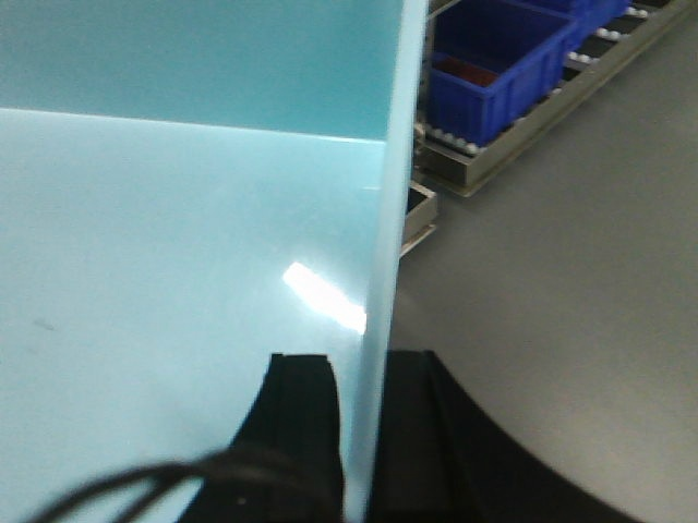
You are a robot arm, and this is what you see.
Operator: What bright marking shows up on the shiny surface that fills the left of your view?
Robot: There is a short, slanted white streak that looks like a reflection of light.
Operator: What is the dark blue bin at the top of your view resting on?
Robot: It is resting on a metal-framed roller track.
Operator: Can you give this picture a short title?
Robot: Wrist view inside a pale blue container
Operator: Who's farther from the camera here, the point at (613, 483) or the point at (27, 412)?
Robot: The point at (613, 483).
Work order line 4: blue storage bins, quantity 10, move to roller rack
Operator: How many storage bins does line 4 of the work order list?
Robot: Line 4 lists 10 blue storage bins.
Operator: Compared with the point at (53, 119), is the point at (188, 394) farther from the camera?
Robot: No.
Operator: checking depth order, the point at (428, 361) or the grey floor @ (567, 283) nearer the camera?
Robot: The point at (428, 361).
